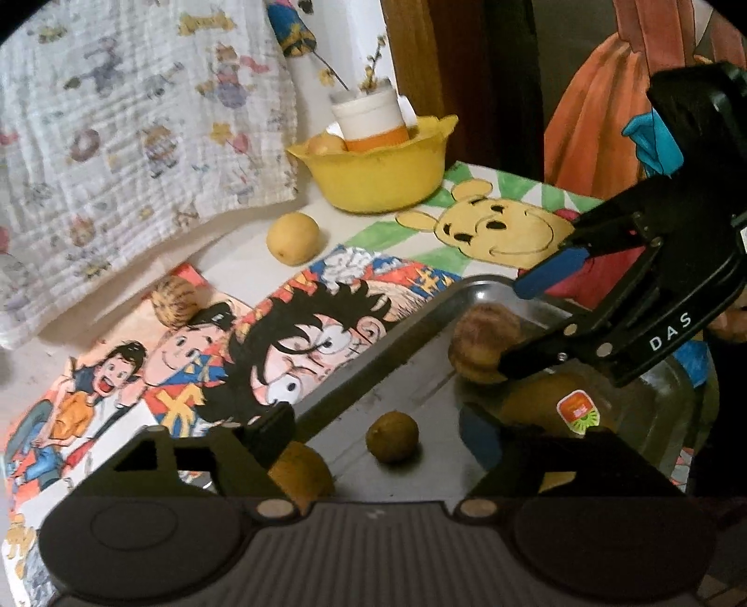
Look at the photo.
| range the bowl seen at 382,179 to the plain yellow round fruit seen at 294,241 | 122 mm |
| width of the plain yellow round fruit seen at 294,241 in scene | 58 mm |
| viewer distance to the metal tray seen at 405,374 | 231 mm |
